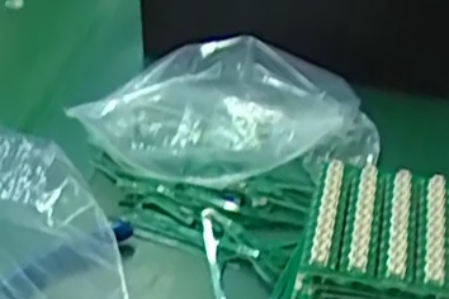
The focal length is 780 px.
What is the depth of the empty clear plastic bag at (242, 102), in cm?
47.2
